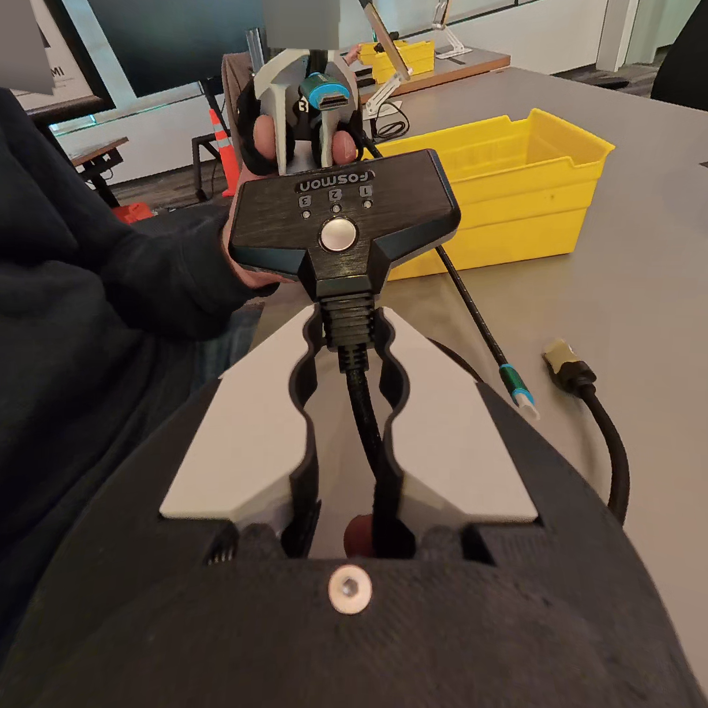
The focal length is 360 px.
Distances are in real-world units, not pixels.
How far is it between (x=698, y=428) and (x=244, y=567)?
0.924 feet

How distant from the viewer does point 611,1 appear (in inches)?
146.79

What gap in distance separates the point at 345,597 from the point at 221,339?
1.332 feet

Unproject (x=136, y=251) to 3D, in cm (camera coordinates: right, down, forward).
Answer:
(-22.8, -10.8, 36.6)

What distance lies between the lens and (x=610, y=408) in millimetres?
242

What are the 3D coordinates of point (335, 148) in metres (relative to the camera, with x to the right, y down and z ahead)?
(-0.012, -0.135, 0.229)

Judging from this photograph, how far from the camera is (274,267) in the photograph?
5.82 inches

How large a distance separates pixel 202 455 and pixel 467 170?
1.780 ft

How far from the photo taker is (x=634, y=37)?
3.756 meters

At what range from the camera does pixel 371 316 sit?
0.458ft

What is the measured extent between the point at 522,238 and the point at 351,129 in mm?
217

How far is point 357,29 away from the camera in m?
3.931

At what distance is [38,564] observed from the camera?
0.233m

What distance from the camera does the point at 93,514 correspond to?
6.2 centimetres

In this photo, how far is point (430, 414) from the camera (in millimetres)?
85

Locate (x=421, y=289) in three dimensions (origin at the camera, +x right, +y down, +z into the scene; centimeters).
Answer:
(7.4, -7.1, 39.2)

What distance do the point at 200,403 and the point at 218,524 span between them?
0.032m

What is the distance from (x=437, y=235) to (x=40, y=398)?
0.945 feet
